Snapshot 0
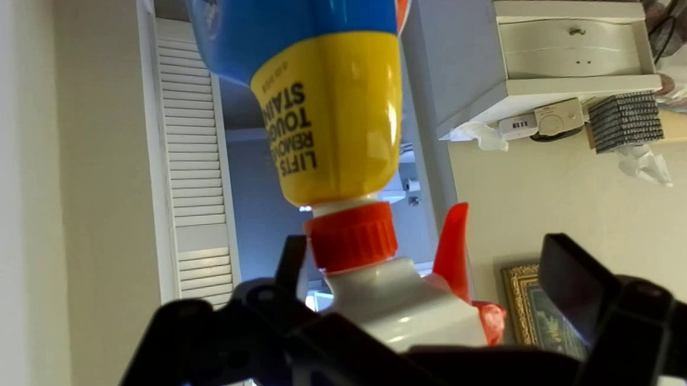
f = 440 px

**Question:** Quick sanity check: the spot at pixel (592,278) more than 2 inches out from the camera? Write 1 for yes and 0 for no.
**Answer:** 1

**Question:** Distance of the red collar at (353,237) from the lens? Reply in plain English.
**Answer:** The red collar at (353,237) lies at roughly 6.9 inches from the camera.

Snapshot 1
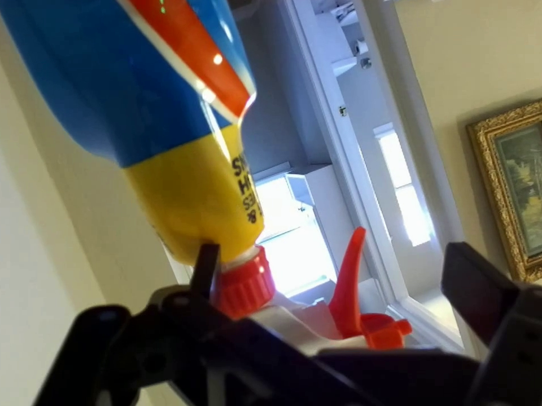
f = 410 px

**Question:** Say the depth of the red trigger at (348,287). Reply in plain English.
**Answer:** From where the picture was taken, the red trigger at (348,287) is about 7.2 inches away.

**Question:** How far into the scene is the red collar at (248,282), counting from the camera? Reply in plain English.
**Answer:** Relative to the camera, the red collar at (248,282) sits at a depth of 6.5 inches.

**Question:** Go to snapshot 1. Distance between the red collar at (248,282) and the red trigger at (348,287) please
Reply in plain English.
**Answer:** The distance of the red collar at (248,282) from the red trigger at (348,287) is about 1.9 inches.

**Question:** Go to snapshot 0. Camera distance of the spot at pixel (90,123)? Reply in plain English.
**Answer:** From where the picture was taken, the spot at pixel (90,123) is about 46.8 inches away.

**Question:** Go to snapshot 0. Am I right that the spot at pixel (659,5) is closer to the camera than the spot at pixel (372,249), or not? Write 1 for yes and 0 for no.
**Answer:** 0

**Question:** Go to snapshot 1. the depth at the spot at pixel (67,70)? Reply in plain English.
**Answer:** The spot at pixel (67,70) is at a depth of 4.9 inches.

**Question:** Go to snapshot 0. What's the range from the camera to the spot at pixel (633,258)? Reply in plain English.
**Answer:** The picture puts the spot at pixel (633,258) at a depth of 52.4 inches.

